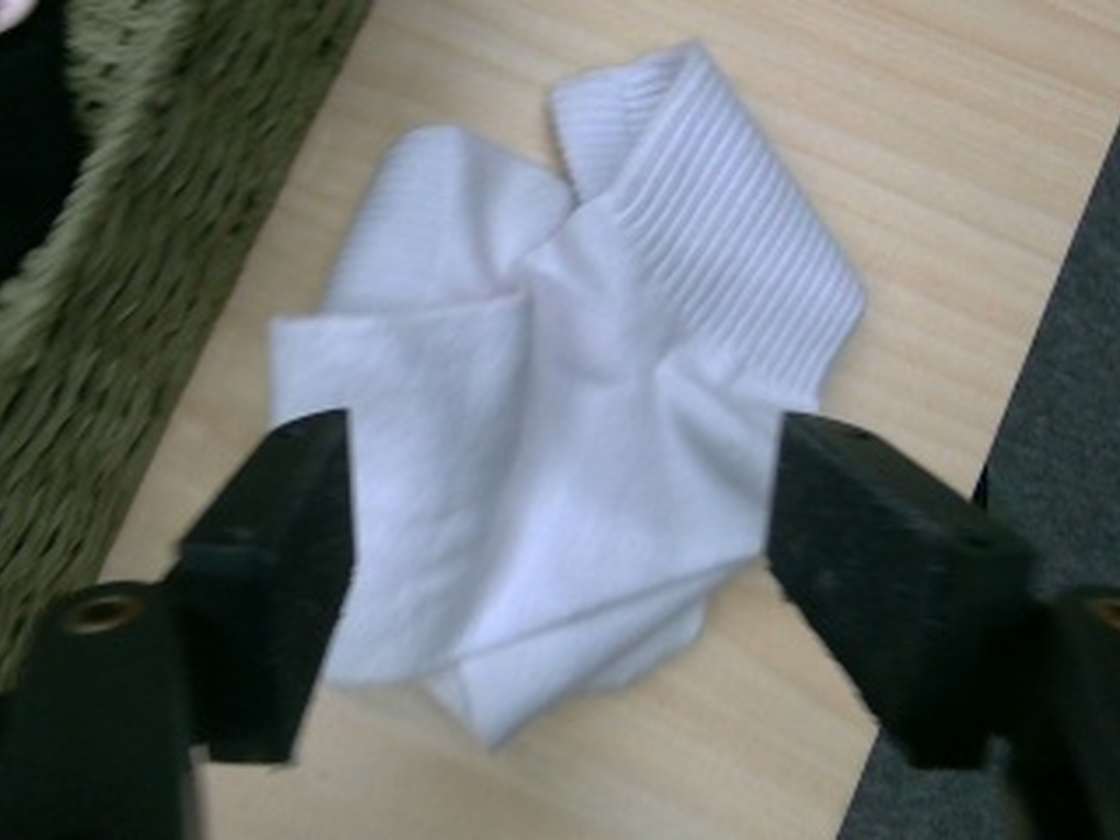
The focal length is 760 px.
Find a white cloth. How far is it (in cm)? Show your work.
Position in the image: (572, 337)
Edges: (477, 138), (655, 661)
Size in pixels = sqrt((655 - 477)^2 + (661 - 138)^2) = 552 px
Real size ≈ 14.2 cm
Depth = focal length * real size / size in pixels = 760 * 14.2 / 552 = 19.6 cm
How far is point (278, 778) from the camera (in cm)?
19.2
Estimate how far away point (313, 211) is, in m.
0.204
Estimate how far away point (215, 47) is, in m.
0.150
